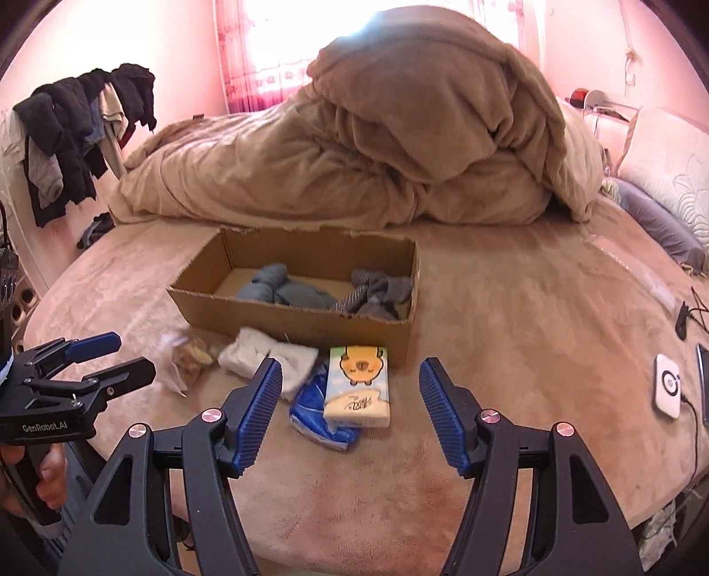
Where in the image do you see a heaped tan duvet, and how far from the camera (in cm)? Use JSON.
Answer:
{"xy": [377, 146], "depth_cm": 38.7}

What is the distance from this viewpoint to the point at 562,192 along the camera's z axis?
14.77 inches

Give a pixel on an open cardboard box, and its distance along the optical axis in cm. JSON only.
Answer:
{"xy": [293, 321], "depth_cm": 22.8}

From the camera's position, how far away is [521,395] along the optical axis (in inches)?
8.04

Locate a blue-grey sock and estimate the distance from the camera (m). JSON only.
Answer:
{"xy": [284, 293], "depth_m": 0.291}

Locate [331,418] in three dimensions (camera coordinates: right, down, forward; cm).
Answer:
(-1.3, 9.0, 17.9)

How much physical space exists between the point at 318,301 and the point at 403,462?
0.590 ft

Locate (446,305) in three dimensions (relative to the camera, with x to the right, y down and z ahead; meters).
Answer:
(0.111, 0.017, 0.301)

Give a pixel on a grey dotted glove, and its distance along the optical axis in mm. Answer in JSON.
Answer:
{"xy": [377, 293], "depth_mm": 276}

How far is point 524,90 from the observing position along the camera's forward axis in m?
0.253

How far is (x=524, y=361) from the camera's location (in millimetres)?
231

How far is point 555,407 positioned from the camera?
0.614 feet

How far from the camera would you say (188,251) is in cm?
44.0

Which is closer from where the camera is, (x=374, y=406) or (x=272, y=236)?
(x=374, y=406)

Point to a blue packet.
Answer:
(317, 412)

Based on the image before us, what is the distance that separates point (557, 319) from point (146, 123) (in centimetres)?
224.3

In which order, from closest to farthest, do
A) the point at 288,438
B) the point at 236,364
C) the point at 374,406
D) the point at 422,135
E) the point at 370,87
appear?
1. the point at 374,406
2. the point at 288,438
3. the point at 236,364
4. the point at 370,87
5. the point at 422,135

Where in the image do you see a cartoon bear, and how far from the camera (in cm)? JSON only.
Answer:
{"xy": [359, 386], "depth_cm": 19.2}

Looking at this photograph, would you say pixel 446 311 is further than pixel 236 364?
Yes

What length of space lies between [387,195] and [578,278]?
1.154 ft

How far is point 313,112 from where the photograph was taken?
41.3 cm

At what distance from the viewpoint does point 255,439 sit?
7.7cm

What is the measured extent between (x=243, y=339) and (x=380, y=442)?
15.2 centimetres
